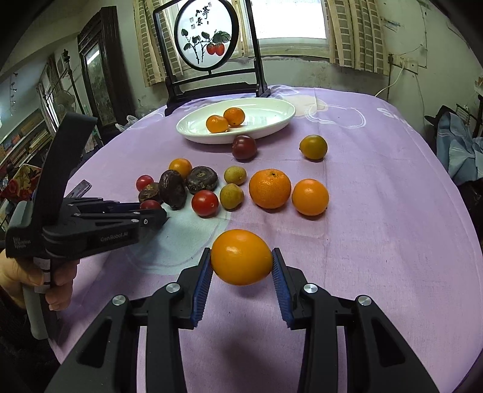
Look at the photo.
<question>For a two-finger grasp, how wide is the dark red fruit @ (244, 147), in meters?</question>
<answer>0.036 meters</answer>
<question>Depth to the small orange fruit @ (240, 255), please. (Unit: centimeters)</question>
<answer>10.1 centimeters</answer>
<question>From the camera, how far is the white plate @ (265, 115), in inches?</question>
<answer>15.6 inches</answer>
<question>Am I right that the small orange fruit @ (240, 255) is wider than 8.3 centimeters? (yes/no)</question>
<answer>no</answer>
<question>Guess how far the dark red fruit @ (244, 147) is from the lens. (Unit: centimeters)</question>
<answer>26.4 centimeters</answer>
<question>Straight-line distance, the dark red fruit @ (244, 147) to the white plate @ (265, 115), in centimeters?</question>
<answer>19.1 centimeters</answer>
